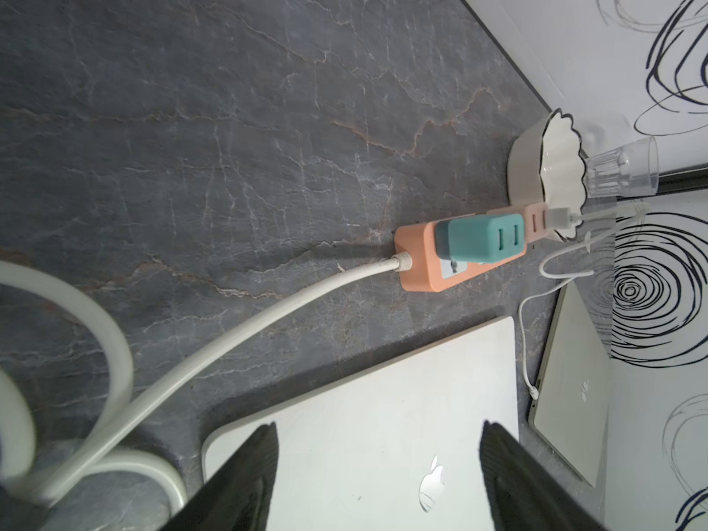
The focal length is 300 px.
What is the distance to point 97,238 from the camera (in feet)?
0.440

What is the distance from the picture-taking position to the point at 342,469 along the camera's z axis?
0.186 meters

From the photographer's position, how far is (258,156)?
172mm

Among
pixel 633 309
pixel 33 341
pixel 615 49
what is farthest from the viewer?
pixel 633 309

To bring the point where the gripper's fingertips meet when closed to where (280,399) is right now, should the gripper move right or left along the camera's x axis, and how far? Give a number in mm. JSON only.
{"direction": "left", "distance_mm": 50}

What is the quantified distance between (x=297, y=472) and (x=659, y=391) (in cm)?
77.4

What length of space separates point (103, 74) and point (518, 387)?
432 millimetres

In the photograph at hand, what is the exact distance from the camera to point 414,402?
0.223 m

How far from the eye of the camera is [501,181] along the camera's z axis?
0.326 m

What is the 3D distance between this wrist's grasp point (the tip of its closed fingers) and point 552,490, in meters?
0.049

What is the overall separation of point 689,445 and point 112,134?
91.4 centimetres

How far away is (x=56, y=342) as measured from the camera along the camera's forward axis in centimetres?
12.7

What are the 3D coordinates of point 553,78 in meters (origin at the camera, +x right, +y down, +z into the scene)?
(0.288, -0.251, 0.407)

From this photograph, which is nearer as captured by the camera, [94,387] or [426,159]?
[94,387]

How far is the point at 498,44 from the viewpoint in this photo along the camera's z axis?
329mm

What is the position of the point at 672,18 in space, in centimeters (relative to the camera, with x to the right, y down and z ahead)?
(36.2, -26.2, 31.0)

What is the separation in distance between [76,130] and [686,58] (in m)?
0.614

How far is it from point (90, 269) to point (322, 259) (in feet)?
0.357

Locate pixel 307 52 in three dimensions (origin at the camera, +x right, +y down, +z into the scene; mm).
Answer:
(-28, -125, 190)

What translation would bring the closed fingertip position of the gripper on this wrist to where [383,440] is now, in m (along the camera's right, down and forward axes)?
(0.014, 0.063, 0.111)

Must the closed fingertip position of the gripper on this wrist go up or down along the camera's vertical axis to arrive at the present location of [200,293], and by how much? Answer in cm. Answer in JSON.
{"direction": "up", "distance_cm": 3.8}

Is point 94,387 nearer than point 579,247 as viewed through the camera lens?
Yes

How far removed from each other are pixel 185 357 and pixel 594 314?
650mm

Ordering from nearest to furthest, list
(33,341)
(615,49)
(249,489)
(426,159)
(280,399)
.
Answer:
(249,489) → (33,341) → (280,399) → (426,159) → (615,49)

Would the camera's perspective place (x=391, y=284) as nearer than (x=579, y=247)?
Yes

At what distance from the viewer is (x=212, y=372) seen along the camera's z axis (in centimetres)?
15.8

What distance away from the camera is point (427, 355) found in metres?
0.232
